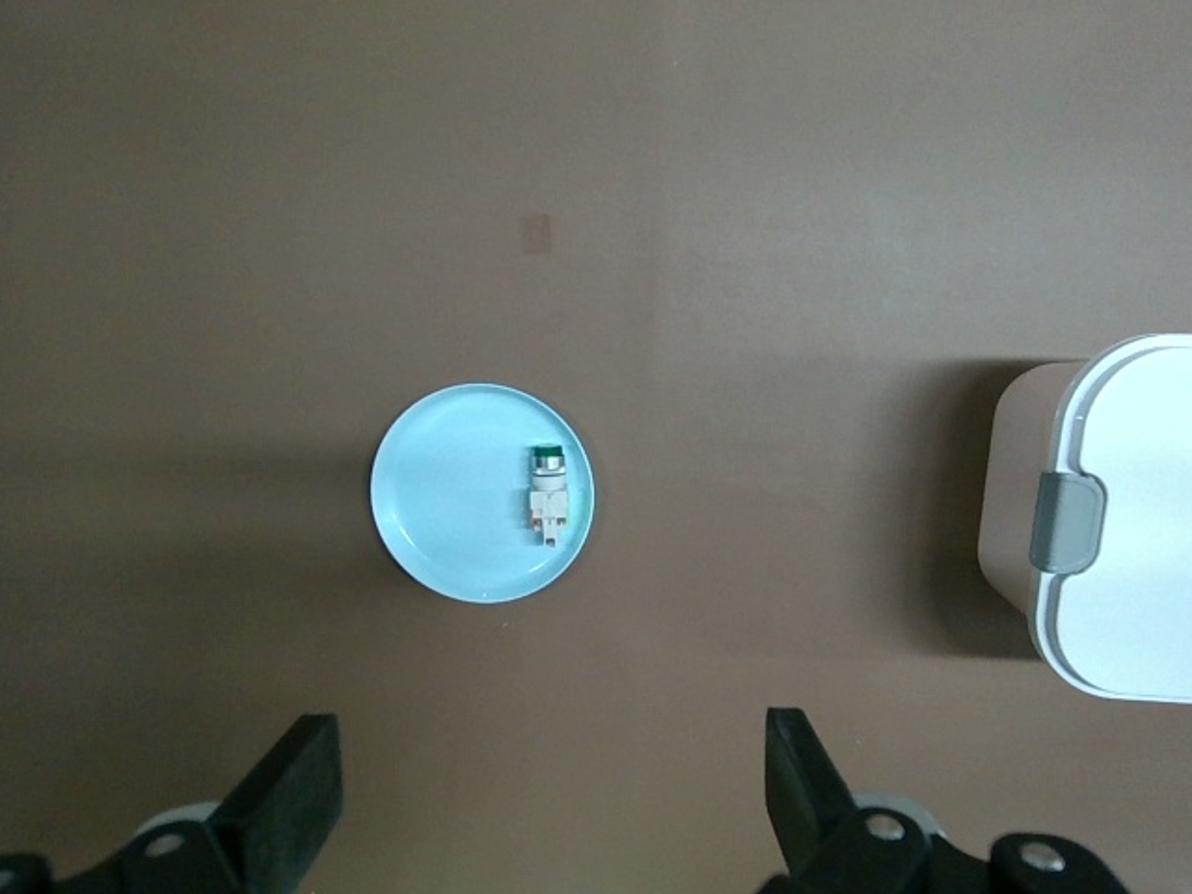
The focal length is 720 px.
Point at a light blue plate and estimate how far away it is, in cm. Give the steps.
Position in the image: (453, 457)
Opposite edges: (371, 493), (593, 493)
Size in pixels = 593 - 371 = 222 px
True size ~ 18.5 cm
Depth = focal length * true size / size in pixels = 720 * 18.5 / 222 = 60.0 cm
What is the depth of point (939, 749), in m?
0.642
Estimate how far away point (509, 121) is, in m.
0.566
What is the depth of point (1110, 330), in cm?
58.2
